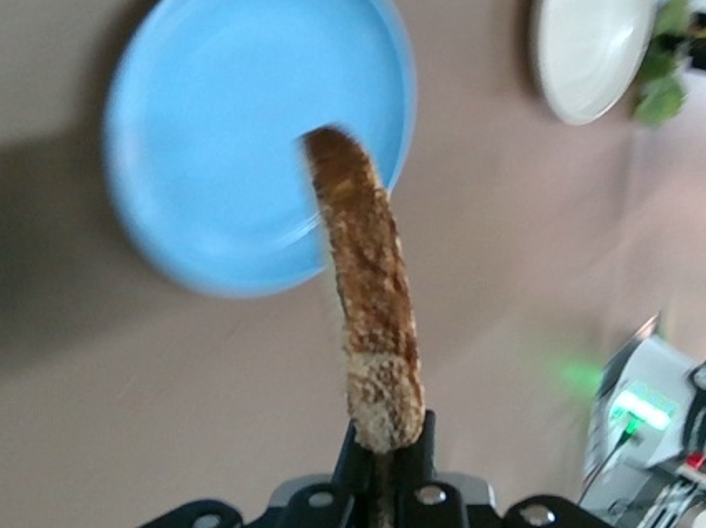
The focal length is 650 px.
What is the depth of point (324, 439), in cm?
51.4
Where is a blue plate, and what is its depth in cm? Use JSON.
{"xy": [230, 82], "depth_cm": 35.5}
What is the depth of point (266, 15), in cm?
36.0
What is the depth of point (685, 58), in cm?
75.9
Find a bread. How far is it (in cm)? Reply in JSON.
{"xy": [366, 296], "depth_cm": 13.5}
